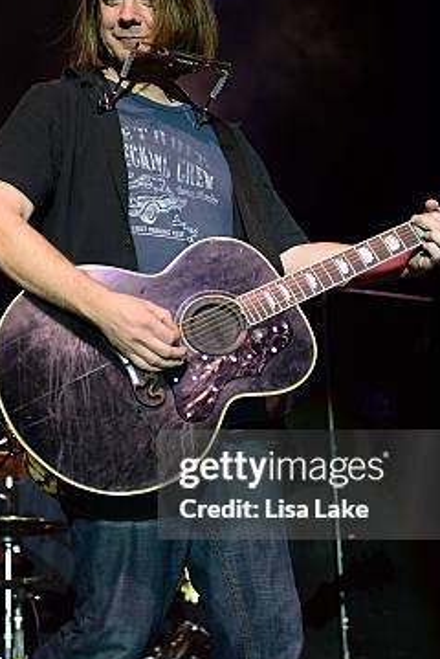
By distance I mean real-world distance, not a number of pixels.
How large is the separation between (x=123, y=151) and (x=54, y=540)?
393 cm

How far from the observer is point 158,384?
293 centimetres

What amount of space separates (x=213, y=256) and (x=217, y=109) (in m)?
3.96

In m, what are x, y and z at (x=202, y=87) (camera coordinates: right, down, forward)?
(-0.09, -1.24, 7.11)

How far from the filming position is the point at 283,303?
3.09 metres

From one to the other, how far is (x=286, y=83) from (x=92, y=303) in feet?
14.2

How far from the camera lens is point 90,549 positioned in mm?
2952

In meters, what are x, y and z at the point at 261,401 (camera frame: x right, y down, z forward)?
(0.09, 0.16, 3.06)

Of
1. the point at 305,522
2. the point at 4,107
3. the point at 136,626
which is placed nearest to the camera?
the point at 136,626

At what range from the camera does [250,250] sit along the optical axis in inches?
123

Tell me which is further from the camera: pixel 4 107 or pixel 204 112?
pixel 4 107

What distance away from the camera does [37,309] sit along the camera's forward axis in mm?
2933

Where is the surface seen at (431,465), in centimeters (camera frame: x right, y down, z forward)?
(83, 53, 547)

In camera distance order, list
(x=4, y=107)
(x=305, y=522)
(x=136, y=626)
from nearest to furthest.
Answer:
(x=136, y=626)
(x=305, y=522)
(x=4, y=107)

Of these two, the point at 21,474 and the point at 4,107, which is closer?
the point at 21,474

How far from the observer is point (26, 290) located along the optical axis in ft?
9.63

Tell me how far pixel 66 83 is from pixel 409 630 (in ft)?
9.04

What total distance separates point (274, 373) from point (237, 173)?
0.56 m

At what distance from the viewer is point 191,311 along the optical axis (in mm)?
2997

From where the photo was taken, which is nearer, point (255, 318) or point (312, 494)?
point (255, 318)

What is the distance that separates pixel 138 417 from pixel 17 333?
0.31 metres

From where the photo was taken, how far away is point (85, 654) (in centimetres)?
285

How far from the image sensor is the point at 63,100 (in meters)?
3.21
